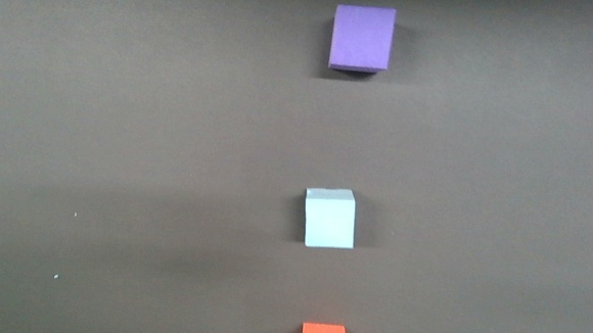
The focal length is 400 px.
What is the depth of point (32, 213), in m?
0.59
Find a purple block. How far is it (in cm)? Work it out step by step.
Location: (362, 35)
Opposite edges: (333, 35), (392, 41)
Size in the image = sqrt((392 - 333)^2 + (41 - 35)^2) = 59 px
Actual size ≈ 6.4 cm
Distance = focal length * actual size / size in the image = 400 * 6.4 / 59 = 43.4 cm
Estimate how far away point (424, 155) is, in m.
0.51
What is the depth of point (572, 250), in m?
0.52
